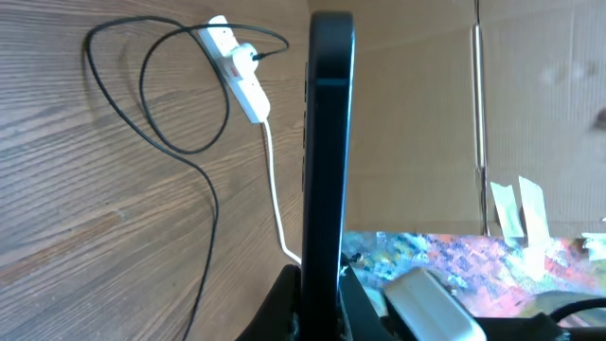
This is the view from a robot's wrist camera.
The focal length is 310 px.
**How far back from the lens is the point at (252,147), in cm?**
About 63.2cm from the camera.

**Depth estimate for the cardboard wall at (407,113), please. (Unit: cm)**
About 91.4cm from the camera.

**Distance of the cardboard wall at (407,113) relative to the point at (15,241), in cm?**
approx 88.6cm

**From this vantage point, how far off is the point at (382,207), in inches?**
The point at (382,207) sits about 40.9in away.

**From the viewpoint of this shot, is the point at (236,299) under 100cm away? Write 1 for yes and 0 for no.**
1

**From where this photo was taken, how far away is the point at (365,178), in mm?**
The point at (365,178) sits about 1029mm away.

